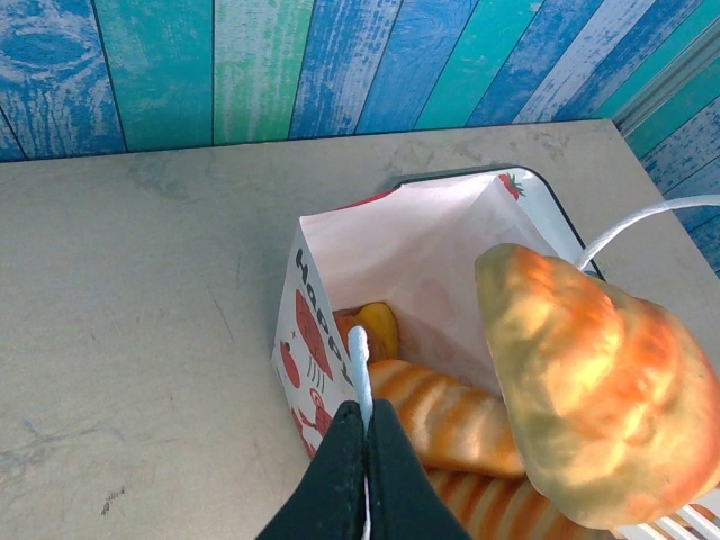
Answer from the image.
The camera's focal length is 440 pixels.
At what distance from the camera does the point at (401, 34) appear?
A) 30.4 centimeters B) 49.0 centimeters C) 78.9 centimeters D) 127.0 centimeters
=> B) 49.0 centimeters
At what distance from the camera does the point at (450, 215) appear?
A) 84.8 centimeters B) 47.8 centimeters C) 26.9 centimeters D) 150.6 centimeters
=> C) 26.9 centimeters
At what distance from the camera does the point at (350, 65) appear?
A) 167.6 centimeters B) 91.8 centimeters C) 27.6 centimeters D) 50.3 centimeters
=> D) 50.3 centimeters
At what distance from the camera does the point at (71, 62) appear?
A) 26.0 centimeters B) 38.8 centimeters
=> B) 38.8 centimeters
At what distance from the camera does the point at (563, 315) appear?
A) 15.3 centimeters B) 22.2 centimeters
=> A) 15.3 centimeters
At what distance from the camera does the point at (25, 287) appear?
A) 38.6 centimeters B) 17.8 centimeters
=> A) 38.6 centimeters
